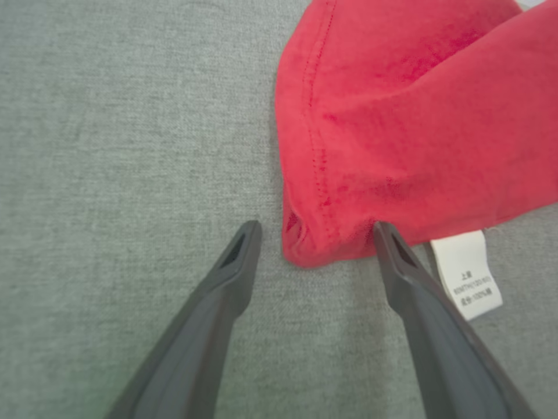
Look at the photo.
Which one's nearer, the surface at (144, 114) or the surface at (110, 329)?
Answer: The surface at (110, 329).
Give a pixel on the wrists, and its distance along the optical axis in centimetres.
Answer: No wrists in view.
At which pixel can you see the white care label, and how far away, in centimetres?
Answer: (467, 273), 10 centimeters
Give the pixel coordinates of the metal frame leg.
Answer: Not in view.
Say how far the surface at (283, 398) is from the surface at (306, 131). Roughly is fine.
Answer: Approx. 9 centimeters.
